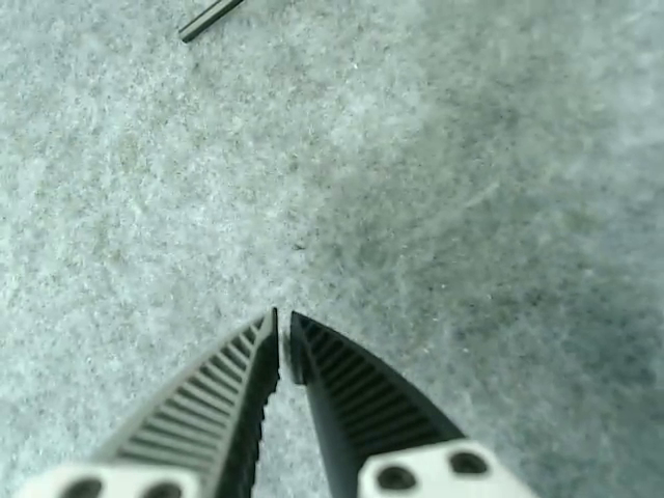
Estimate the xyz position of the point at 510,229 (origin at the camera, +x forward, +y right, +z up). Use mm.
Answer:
(142, 55, 6)

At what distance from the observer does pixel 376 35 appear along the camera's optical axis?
0.534ft

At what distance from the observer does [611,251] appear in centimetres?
13.3

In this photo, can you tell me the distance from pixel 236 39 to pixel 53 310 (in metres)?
0.14

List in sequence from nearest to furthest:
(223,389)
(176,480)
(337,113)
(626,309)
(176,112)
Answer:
(176,480)
(223,389)
(626,309)
(337,113)
(176,112)

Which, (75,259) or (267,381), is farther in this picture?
(75,259)

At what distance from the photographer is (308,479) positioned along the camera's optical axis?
0.16 m

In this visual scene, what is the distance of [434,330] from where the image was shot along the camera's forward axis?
14.8 cm

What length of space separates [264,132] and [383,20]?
0.06 m

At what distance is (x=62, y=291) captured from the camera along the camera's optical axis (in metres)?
0.20

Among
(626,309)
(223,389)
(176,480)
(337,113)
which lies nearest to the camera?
(176,480)

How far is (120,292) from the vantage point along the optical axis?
0.19 meters

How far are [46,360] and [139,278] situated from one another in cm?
6.1

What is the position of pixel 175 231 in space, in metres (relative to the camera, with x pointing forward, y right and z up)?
(0.186, -0.061, 0.007)

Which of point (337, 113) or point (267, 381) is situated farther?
point (337, 113)

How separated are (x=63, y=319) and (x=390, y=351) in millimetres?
144

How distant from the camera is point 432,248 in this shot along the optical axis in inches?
5.91

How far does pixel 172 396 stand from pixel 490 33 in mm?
139

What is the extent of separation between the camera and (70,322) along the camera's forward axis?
20.2 cm

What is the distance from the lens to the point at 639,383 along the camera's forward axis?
0.422 feet

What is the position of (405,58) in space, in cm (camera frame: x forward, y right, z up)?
(15.8, 2.5, 6.4)

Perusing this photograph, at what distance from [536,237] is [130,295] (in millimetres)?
154
